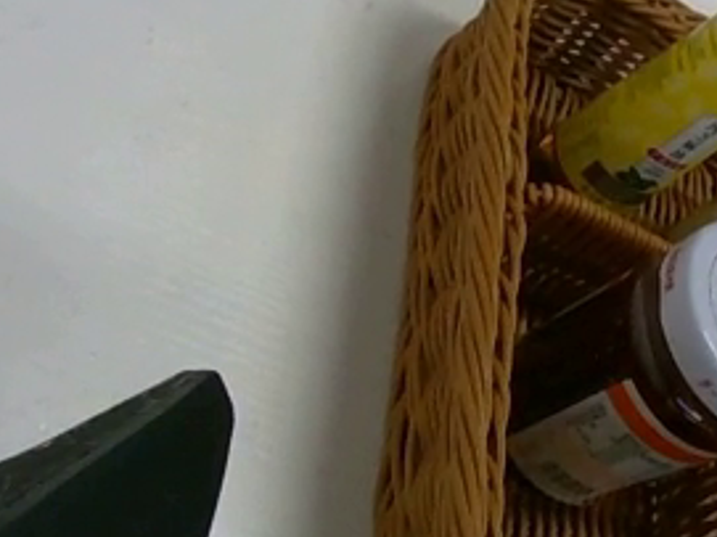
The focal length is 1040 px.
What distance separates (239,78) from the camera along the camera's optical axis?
1.169 feet

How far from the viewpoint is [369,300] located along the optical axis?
342 mm

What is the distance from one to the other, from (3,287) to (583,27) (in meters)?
0.236

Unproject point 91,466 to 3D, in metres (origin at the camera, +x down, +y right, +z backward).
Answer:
(0.021, -0.027, -0.112)

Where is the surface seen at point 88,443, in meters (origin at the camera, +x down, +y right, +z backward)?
(0.019, -0.029, -0.119)

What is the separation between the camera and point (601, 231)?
1.053 feet

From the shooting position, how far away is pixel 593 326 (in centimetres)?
29.4

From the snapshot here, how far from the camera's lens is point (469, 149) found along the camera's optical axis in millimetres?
328

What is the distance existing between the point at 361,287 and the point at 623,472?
104mm

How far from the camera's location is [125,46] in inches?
13.36

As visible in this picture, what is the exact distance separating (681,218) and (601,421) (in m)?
0.171

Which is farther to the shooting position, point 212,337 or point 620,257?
point 620,257

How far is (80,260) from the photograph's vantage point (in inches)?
11.80

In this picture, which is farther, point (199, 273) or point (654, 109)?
point (654, 109)

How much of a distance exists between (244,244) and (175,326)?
0.123 feet

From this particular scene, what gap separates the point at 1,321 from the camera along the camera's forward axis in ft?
0.927

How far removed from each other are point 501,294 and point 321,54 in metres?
0.134

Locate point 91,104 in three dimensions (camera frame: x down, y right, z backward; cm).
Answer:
(-4.9, -7.8, -32.4)

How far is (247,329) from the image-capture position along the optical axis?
1.034 feet

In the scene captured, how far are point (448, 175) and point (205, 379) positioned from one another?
0.204 m
